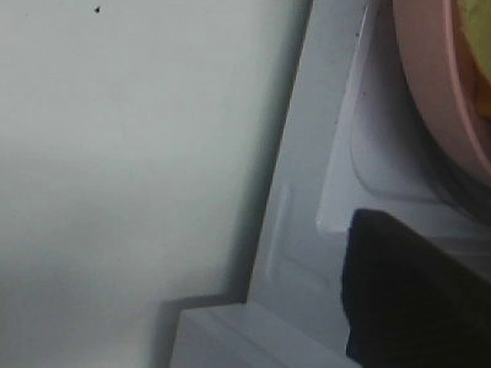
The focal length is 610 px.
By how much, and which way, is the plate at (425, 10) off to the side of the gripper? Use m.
0.096m to the right.
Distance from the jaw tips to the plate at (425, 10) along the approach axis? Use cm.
Approx. 11.8cm.
